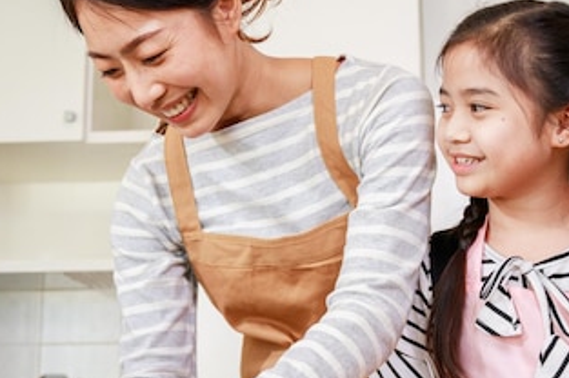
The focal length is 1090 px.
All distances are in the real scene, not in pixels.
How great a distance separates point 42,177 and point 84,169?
161 millimetres

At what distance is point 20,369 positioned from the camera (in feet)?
9.34

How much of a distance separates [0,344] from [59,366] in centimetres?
17

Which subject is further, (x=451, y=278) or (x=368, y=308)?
(x=451, y=278)

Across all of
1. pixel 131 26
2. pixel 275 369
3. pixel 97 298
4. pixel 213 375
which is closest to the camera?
pixel 275 369

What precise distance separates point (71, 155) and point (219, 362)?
2.60 ft

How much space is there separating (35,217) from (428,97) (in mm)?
1965

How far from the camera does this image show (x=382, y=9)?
7.49 feet

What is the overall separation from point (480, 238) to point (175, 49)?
0.41m

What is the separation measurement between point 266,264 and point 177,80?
259mm

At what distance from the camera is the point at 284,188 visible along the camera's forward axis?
1.21 meters

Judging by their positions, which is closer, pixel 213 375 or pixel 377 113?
pixel 377 113

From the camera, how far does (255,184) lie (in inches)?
48.0

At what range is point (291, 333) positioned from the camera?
1.26 meters

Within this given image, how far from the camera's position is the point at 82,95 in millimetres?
2552

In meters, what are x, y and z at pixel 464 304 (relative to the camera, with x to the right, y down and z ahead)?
(0.19, 0.12, 1.15)

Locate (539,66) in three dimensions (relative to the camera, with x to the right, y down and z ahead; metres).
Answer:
(0.28, -0.14, 1.20)

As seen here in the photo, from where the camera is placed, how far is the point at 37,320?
2867 millimetres

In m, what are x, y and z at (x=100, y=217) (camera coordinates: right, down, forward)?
(-0.49, 0.08, 2.90)

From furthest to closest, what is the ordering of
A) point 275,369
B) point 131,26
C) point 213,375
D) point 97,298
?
point 97,298, point 213,375, point 131,26, point 275,369

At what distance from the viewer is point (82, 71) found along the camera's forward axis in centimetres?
257

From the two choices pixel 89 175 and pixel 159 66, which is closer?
pixel 159 66

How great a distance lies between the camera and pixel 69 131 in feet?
8.33
